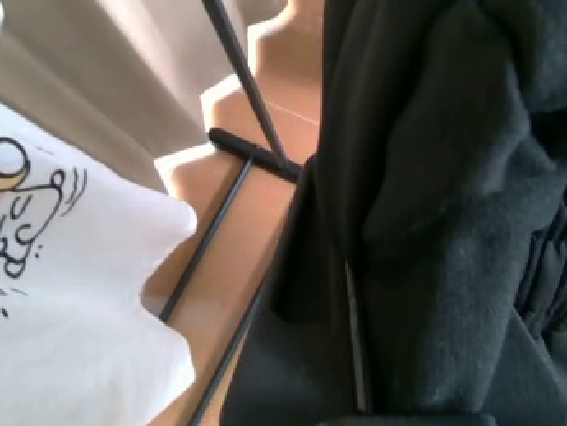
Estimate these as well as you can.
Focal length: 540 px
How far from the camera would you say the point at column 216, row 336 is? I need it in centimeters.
In this image, the depth of the point at column 216, row 336 is roughly 121.4 centimeters.

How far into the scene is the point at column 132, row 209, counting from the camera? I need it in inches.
Measured from the camera, the point at column 132, row 209 is 28.2 inches away.

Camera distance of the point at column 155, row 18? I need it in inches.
The point at column 155, row 18 has a depth from the camera of 39.8 inches.

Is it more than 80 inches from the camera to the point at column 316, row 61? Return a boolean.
false

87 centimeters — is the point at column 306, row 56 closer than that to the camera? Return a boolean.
false

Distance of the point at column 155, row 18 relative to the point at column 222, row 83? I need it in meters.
The distance of the point at column 222, row 83 from the point at column 155, row 18 is about 0.340 meters.

